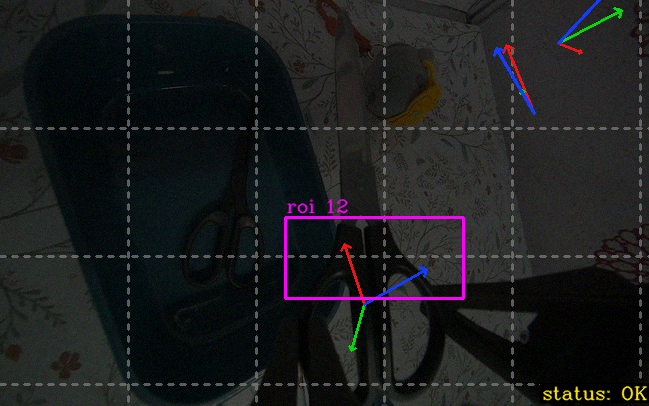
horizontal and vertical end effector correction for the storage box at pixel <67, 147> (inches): 6.2 to the left, then 2.0 up
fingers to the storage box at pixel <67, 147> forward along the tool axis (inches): 3.3
